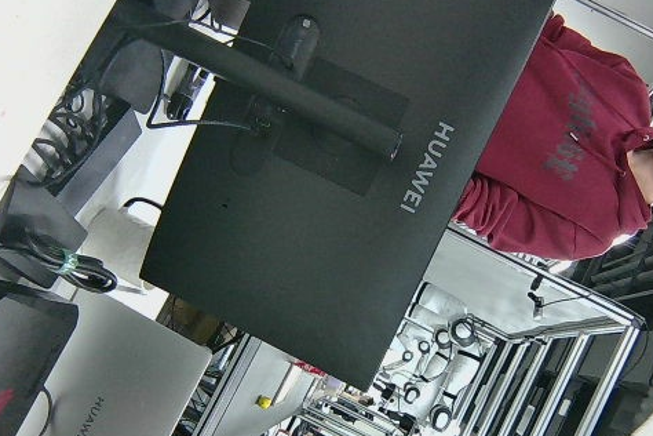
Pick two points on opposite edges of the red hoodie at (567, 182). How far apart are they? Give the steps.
Actual size ≈ 48.9 cm
Opposite edges: (533, 253), (627, 61)
Size in pixels = √((627 - 533)² + (253 - 61)²) = 214 px
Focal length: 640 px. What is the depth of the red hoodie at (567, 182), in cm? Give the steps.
Distance from the camera = focal length · actual size / size in pixels = 640 · 48.9 / 214 = 146.2 cm
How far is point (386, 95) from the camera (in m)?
0.724
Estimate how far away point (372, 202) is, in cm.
73.2
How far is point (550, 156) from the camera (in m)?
1.449
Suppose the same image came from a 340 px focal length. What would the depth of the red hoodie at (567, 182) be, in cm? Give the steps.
Distance from the camera = focal length · actual size / size in pixels = 340 · 48.9 / 214 = 77.7 cm
